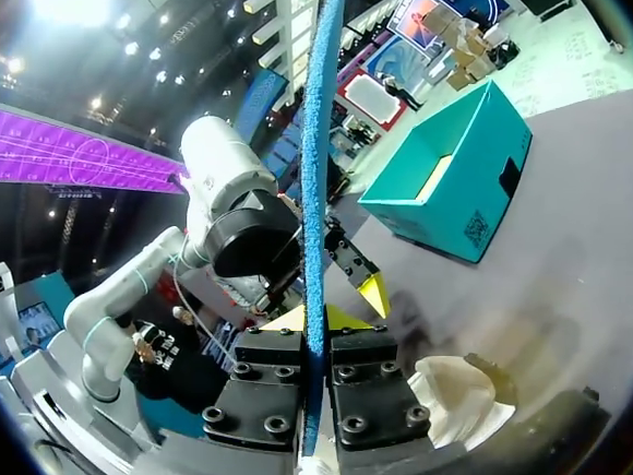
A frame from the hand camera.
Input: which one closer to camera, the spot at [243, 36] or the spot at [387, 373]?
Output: The spot at [387, 373]
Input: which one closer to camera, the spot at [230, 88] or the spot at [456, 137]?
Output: The spot at [456, 137]
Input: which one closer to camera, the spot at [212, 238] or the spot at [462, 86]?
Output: The spot at [212, 238]
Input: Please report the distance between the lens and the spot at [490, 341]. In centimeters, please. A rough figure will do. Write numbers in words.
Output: Nineteen centimetres
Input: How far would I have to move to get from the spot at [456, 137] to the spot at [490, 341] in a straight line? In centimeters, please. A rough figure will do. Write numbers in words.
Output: Fifty centimetres
